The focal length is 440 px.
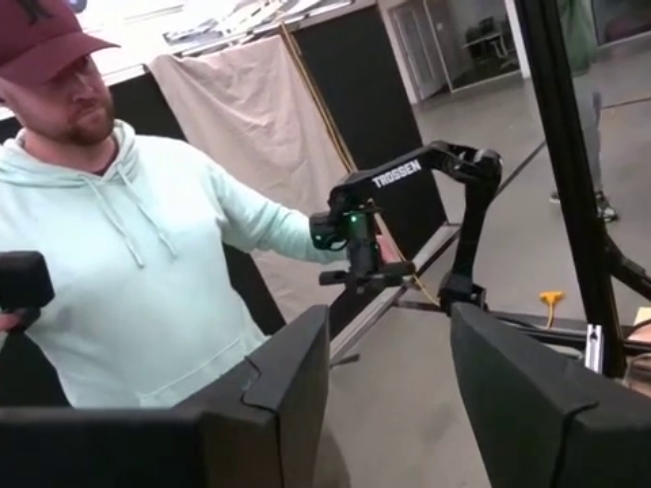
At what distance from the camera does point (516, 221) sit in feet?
10.183

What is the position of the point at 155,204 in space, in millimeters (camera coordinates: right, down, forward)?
(-257, -61, 672)

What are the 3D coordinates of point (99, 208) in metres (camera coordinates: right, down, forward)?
(-0.320, -0.051, 0.631)

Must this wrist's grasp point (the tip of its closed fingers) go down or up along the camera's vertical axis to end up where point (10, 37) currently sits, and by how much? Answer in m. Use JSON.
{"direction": "up", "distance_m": 0.265}

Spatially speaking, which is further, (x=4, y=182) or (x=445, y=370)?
(x=445, y=370)

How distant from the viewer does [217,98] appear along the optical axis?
84.11 inches

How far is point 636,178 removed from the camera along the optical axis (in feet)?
9.492

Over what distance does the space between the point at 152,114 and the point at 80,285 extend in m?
1.563

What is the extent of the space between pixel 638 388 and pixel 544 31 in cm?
54.3

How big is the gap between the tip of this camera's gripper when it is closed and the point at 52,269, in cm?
60.0

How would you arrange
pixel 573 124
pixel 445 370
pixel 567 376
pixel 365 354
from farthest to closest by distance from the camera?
pixel 365 354 > pixel 445 370 > pixel 573 124 > pixel 567 376

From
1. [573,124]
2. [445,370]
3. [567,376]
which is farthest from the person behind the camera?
[445,370]

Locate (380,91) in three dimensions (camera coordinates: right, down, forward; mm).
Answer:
(384, -1057, 3011)

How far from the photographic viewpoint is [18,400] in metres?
1.436

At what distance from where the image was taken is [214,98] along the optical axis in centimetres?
213.1

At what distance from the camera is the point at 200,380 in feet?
2.321

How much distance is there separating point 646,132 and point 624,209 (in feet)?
4.505

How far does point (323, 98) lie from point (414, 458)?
6.584 feet

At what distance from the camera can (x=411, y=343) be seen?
2389 millimetres

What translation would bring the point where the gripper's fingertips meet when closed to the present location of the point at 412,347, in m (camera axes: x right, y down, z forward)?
(0.463, 0.545, 2.239)

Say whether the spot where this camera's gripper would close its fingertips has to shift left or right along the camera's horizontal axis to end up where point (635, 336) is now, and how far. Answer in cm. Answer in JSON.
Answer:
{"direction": "right", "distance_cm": 50.7}

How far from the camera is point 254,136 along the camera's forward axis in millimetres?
2275

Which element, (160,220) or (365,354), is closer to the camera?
(160,220)

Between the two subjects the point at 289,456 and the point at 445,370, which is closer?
the point at 289,456

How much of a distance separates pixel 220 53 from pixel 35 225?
6.009ft

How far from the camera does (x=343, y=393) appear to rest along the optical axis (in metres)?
2.250

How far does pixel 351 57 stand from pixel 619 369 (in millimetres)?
2616
